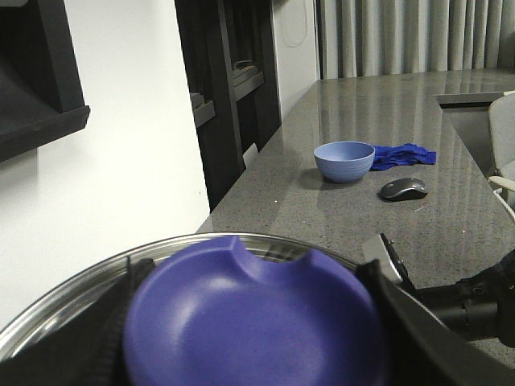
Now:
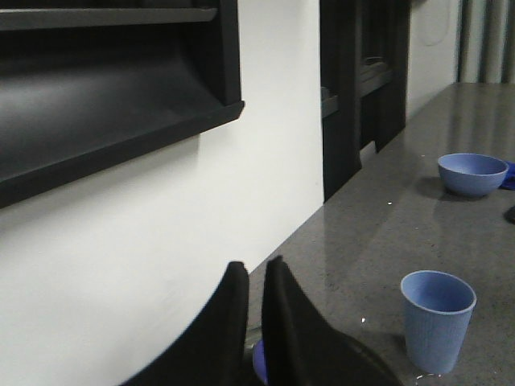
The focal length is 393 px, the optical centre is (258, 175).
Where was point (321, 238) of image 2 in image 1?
hidden
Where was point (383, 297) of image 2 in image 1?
hidden
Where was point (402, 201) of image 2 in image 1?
[287, 197]
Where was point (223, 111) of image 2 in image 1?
[59, 120]
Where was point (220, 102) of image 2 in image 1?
[53, 109]
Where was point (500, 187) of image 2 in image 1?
[370, 169]
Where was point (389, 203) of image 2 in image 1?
[275, 201]
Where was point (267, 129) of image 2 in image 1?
[131, 139]
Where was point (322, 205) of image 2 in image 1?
[209, 215]
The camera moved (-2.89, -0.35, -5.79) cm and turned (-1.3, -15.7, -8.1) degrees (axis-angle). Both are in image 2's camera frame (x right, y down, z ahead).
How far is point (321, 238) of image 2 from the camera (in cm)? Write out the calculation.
Same point in image 1: hidden, so can't triangulate
Depth by eye: about 78.8 cm
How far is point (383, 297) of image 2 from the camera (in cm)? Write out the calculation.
Same point in image 1: hidden, so can't triangulate
Depth by eye: about 62.2 cm
